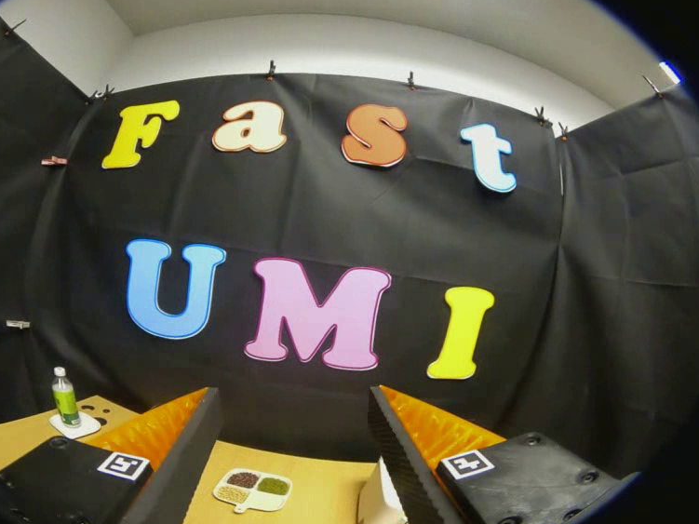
Question: Estimate depth: the point at x=278, y=279. I need it in cm. Just the number.
Answer: 74.9

Question: the point at x=118, y=411 further than 37 centimeters from cam
Answer yes or no.
Answer: Yes.

Question: Any idea how far the point at x=118, y=411 is from the point at x=278, y=279? I need it in cm. Just the number.
Answer: 75.3

Question: Depth of the point at x=170, y=64 from the viewer? I need it in cm. Just the number.
Answer: 81.5

Question: Report the depth value at the point at x=446, y=394. I need it in cm. Just the number.
Answer: 76.5

Question: Quick one: depth of the point at x=191, y=59? I need it in cm. Just the number.
Answer: 82.4

Question: The point at x=520, y=283 is how far from the camera? I need it in cm. Just the number.
Answer: 79.5

